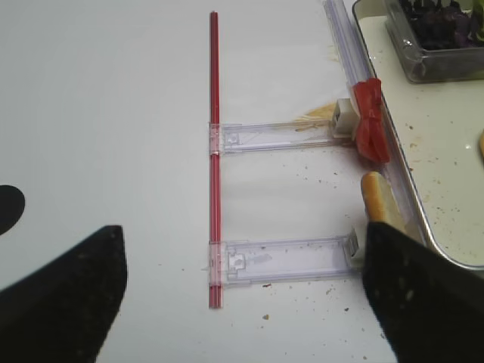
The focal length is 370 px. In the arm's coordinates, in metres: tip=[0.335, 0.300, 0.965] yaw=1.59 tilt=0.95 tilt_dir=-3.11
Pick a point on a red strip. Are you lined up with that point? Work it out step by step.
Red strip: pixel (215, 215)
Spot straight below the gripper: (246, 343)
Gap right in the picture ≈ -0.028 m
Gap up in the picture ≈ 0.112 m
Picture right, in the arm's axes = (cos(yaw), sin(yaw)) = (cos(1.59), sin(1.59)) = (-0.019, 1.000)
Picture up, in the arm's axes = (-sin(yaw), cos(yaw)) = (-1.000, -0.019)
Move = gap right * picture right + gap up * picture up = -0.028 * (-0.019, 1.000) + 0.112 * (-1.000, -0.019) = (-0.111, -0.030) m
Target = tip + move = (0.335, 0.300) + (-0.111, -0.030) = (0.224, 0.270) m
Distance to move = sqrt((-0.111)^2 + (-0.030)^2) = 0.115 m
Lined up (within 0.02 m)? 0.115 >= 0.02, so no
